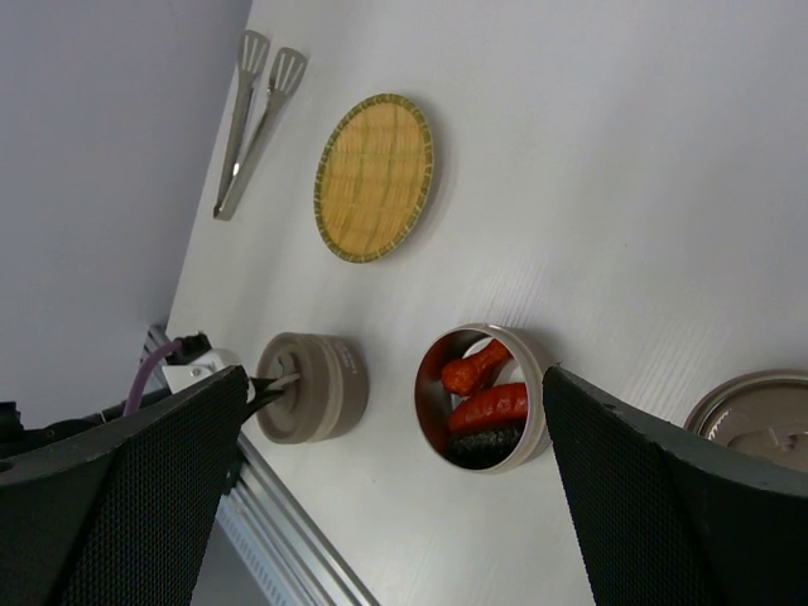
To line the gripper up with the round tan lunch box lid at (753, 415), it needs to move 21.4 centimeters to the right.
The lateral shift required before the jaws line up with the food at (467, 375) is 5.6 centimeters to the right.
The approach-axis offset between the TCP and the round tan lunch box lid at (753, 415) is 5.8 centimeters.
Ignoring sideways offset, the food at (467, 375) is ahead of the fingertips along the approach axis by 13.6 centimeters.
